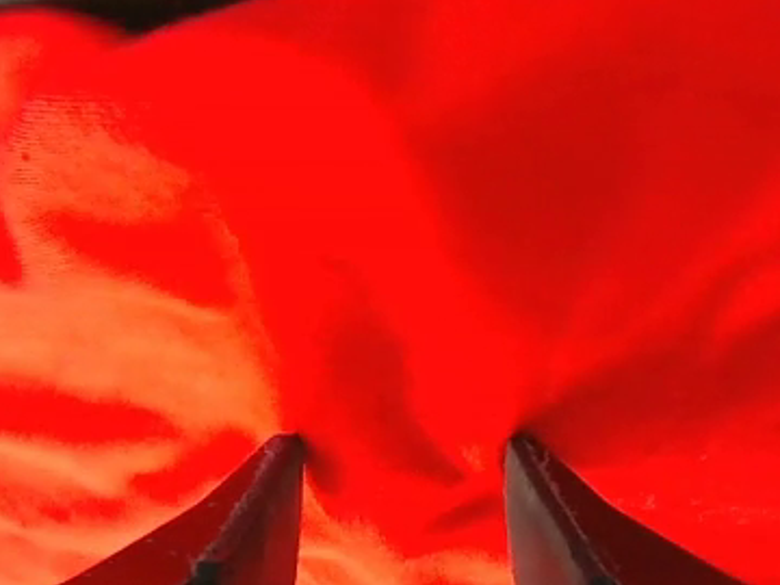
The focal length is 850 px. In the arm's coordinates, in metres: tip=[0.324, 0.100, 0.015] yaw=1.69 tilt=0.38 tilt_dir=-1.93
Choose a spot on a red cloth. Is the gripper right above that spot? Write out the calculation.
Red cloth: at (694, 183)
Spot straight below the gripper: (401, 453)
Error right in the image ~ 0.038 m
Error up in the image ~ 0.059 m
Image right, in the arm's axes = (cos(yaw), sin(yaw)) = (cos(1.69), sin(1.69)) = (-0.119, 0.993)
Image up, in the arm's axes = (-sin(yaw), cos(yaw)) = (-0.993, -0.119)
Move = error right * image right + error up * image up = 0.038 * (-0.119, 0.993) + 0.059 * (-0.993, -0.119) = (-0.063, 0.031) m
Goal = tip + move = (0.324, 0.100) + (-0.063, 0.031) = (0.261, 0.131) m
Distance to move = sqrt((-0.063)**2 + 0.031**2) = 0.070 m
Lined up (within 0.02 m)? 0.070 >= 0.02, so no
